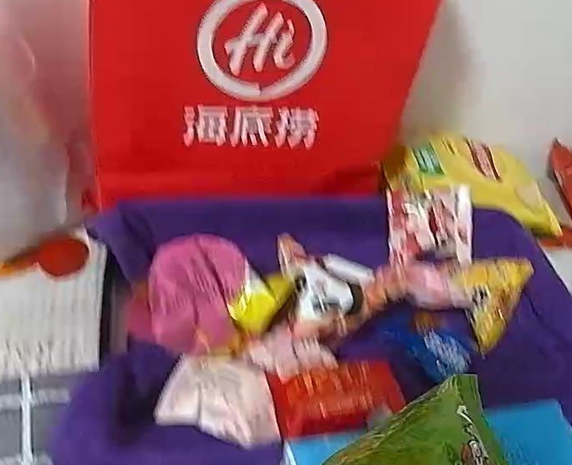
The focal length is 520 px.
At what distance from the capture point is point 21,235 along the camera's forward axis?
1.167 ft

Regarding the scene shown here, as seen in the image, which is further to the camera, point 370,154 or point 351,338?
point 370,154

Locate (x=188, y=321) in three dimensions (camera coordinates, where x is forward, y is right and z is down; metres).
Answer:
(0.257, -0.050, 0.043)

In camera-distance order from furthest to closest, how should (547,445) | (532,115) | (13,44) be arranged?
(532,115) → (13,44) → (547,445)

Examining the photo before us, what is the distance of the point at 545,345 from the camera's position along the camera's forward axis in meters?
0.342

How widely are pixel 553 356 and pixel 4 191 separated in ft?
1.344

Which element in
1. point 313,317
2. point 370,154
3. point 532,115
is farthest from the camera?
point 532,115

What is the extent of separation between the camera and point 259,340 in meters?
0.281

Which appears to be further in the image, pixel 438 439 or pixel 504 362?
pixel 504 362

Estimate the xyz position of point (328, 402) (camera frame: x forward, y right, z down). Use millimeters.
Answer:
(241, 20, 82)

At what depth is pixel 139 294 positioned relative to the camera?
0.904 ft

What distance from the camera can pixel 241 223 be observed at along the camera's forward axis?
39.1 centimetres

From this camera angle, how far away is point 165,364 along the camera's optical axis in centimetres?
28.8

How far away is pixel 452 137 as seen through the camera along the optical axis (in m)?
0.505

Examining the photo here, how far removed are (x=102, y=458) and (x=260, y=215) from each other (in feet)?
0.723

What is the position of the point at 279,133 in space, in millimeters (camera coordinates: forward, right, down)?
(379, -6, -73)

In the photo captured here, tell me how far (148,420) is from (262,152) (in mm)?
209

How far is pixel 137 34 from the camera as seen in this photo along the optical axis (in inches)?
12.22

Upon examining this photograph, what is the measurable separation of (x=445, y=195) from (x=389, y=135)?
71 mm

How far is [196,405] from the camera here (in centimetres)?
26.0

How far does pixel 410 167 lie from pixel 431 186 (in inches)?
0.99

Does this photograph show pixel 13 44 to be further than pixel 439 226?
No

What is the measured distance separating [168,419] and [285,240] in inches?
4.93
